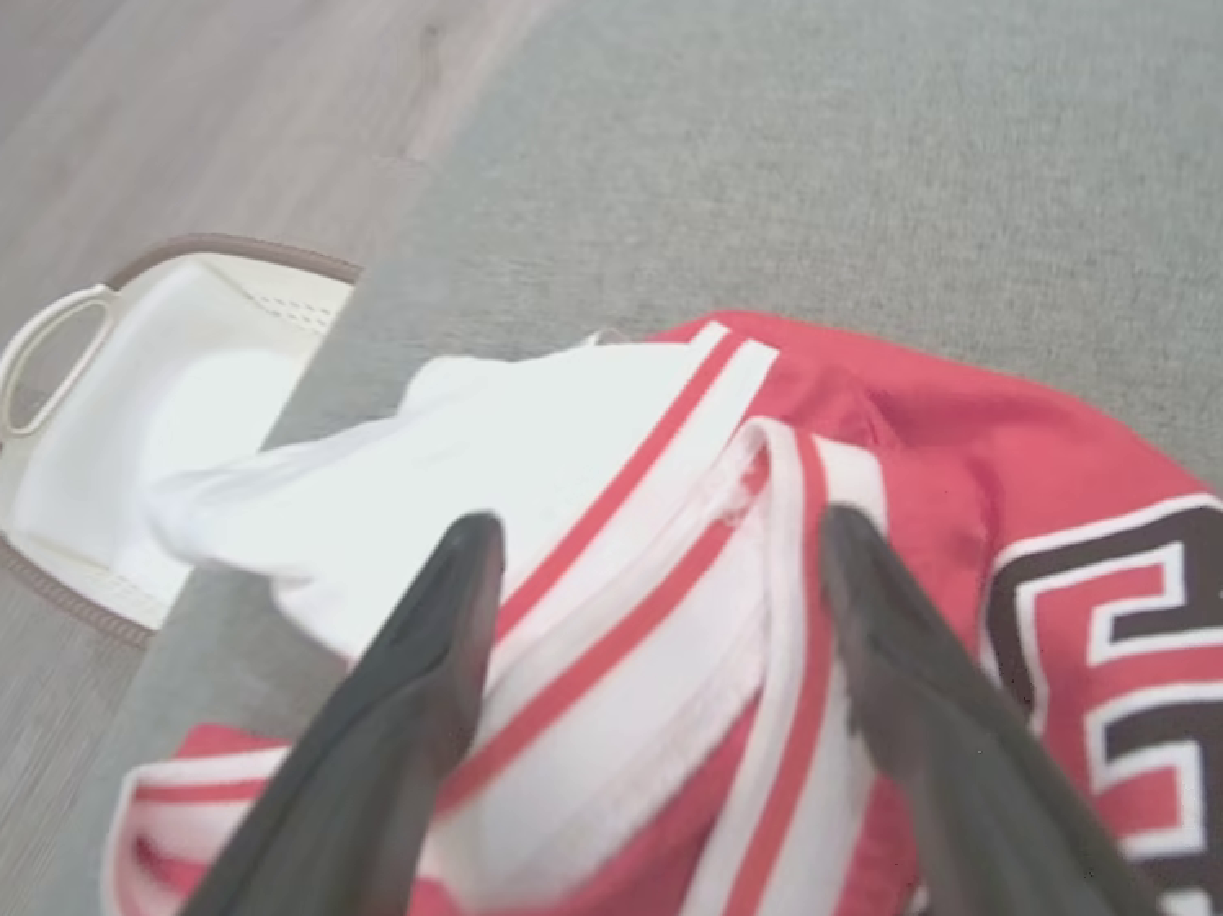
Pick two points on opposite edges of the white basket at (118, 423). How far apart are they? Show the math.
True size: about 22.2 cm
Endpoints: (36, 567), (216, 253)
Apparent size = sqrt((216 - 36)^2 + (567 - 253)^2) = 362 px
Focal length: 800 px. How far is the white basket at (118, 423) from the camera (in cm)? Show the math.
Distance = focal length * true size / apparent size = 800 * 22.2 / 362 = 49.1 cm
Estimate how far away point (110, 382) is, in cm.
52.8
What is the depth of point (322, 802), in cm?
6.5
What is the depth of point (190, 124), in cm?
81.7
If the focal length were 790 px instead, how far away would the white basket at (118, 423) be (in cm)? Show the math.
Distance = focal length * true size / apparent size = 790 * 22.2 / 362 = 48.4 cm
